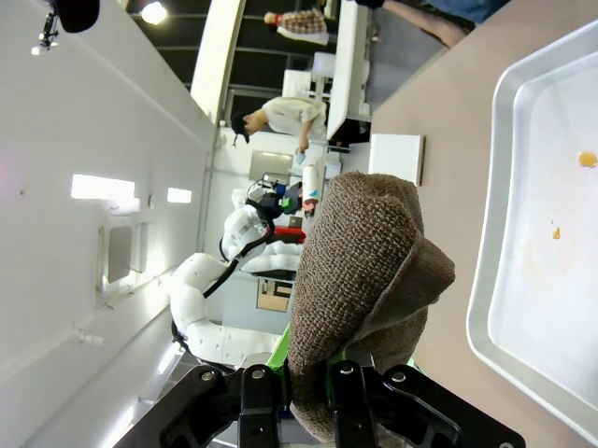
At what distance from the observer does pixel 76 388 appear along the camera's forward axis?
2061 millimetres

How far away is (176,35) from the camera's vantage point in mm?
5365

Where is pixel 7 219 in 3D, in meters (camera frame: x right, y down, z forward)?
(-1.593, -0.061, 1.369)

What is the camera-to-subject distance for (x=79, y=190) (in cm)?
213.2

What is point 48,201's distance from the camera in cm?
175.9

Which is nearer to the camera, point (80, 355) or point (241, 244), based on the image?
point (241, 244)

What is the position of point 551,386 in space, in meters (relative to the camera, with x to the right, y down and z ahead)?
(0.240, 0.148, 0.235)

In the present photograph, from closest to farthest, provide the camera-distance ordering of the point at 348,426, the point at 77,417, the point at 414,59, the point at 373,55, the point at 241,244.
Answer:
the point at 348,426
the point at 241,244
the point at 77,417
the point at 414,59
the point at 373,55

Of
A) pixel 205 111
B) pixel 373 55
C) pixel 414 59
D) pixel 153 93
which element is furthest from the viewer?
pixel 205 111

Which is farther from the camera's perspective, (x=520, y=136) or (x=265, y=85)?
(x=265, y=85)

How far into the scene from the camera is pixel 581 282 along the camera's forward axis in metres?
0.235

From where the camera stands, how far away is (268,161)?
5.934m

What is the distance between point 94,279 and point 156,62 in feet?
7.284

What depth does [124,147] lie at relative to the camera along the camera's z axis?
2745 mm

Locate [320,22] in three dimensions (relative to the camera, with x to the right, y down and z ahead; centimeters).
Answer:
(29.5, -291.9, 417.5)

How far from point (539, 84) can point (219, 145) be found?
236.57 inches

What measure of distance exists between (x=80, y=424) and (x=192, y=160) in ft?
12.634

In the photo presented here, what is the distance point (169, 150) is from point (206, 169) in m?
1.982

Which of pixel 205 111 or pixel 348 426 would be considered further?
pixel 205 111

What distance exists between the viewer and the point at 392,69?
322.3 centimetres

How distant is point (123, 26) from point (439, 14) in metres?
2.644

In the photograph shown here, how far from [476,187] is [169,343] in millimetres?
4955

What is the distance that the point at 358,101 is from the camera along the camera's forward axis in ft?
5.660
